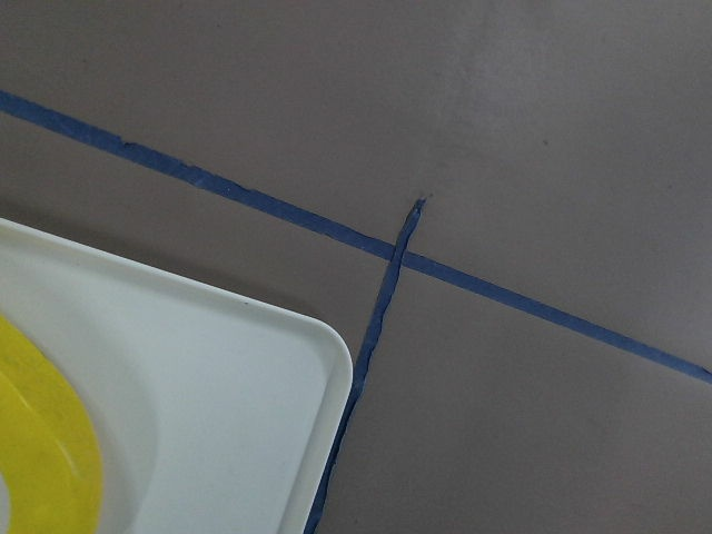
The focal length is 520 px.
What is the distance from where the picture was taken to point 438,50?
326 mm

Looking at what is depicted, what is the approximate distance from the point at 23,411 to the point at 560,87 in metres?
0.371

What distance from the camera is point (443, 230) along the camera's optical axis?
0.331 m

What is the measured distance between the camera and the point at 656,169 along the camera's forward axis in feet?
1.284

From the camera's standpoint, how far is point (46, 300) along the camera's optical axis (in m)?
0.255

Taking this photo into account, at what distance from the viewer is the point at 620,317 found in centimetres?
38.4

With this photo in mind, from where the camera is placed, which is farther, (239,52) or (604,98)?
(604,98)

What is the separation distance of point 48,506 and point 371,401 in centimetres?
17.5

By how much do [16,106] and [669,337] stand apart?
1.496ft

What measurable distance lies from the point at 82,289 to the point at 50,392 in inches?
2.01

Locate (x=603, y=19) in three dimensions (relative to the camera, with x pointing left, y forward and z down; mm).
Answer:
(-177, 369, -180)

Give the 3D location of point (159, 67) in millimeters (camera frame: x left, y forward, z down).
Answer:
(103, 271, -106)

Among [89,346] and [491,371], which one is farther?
[491,371]

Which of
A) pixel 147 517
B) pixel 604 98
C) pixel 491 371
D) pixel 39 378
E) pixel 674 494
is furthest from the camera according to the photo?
pixel 674 494

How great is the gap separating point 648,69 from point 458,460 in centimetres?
31.7

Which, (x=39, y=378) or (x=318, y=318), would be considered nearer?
(x=39, y=378)

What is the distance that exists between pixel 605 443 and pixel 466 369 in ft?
0.446

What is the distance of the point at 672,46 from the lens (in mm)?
393

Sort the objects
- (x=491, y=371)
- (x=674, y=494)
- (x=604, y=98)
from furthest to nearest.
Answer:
(x=674, y=494), (x=604, y=98), (x=491, y=371)

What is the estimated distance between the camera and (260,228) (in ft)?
0.959

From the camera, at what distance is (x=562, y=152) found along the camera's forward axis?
36.1cm

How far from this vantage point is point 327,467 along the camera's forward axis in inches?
12.24

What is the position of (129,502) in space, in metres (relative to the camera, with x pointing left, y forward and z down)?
(0.119, 0.271, 0.122)
